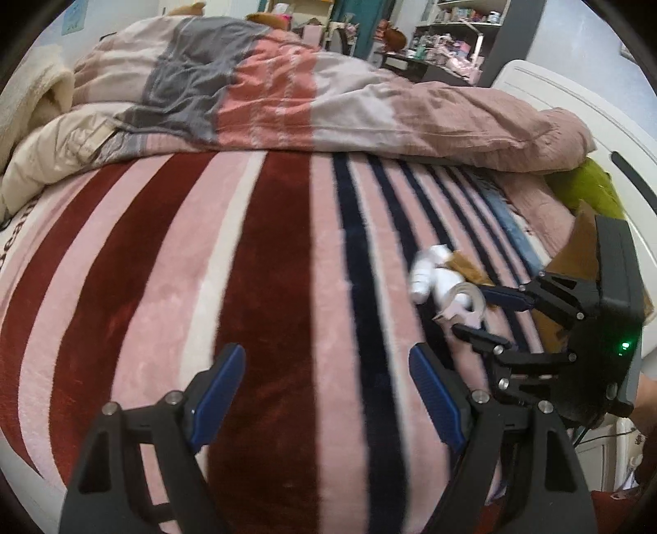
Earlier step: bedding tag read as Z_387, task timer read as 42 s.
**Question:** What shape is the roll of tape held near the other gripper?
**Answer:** A round ring

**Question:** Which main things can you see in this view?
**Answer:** A bed, striped blanket, patchwork duvet, green pillow, gripper jaws, another black gripper and background shelves

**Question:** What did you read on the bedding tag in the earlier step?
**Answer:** The bedding tag read Z_387.

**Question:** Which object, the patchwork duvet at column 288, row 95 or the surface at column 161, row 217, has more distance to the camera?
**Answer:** the patchwork duvet at column 288, row 95

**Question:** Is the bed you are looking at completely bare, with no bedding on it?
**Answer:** No, the bed has bedding on it.

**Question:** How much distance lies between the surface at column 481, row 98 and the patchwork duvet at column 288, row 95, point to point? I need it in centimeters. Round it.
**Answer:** around 45 centimeters

